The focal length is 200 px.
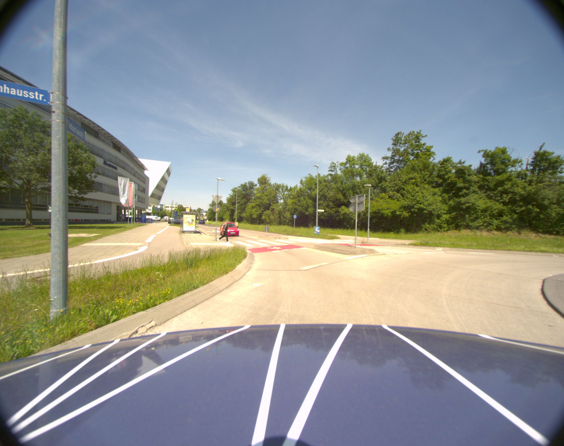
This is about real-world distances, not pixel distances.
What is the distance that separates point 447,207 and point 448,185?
175 inches

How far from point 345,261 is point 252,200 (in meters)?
58.8

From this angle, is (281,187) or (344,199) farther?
(281,187)

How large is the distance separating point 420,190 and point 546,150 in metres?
10.8

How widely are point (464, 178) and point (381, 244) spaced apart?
15.2 metres

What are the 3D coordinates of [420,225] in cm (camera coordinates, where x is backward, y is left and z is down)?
(-2448, -1702, 5)

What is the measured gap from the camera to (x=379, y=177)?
31840mm

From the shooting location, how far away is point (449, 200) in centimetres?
2465

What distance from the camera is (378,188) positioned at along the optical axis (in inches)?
1245

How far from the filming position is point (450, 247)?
1347 centimetres

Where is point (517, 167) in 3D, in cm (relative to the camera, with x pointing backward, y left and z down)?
(-2177, -2576, -629)

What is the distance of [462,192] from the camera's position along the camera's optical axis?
2281 centimetres

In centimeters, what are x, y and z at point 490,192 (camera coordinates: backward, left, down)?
(-2242, -2348, -366)

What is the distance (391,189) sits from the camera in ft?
95.8

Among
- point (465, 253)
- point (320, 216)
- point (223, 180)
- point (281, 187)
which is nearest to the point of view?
point (465, 253)

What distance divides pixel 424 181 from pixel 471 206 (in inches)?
261

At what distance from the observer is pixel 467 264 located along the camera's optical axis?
8.34 meters

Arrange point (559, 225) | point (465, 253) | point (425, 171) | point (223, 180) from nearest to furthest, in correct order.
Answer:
point (465, 253), point (223, 180), point (559, 225), point (425, 171)

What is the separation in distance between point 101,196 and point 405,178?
53.4m

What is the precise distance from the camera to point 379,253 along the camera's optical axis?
11.5 m

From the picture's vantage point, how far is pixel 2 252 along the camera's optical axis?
8.02m

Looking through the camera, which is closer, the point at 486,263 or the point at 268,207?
the point at 486,263
